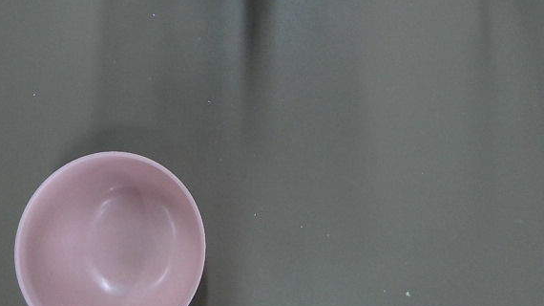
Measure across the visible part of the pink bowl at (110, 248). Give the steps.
True size ~ 13.8 cm
Edge pixels: (14, 251), (204, 251)
Apparent size = 204 - 14 = 190 px
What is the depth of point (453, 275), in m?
0.37
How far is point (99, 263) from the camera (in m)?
0.36
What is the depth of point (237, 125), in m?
0.38
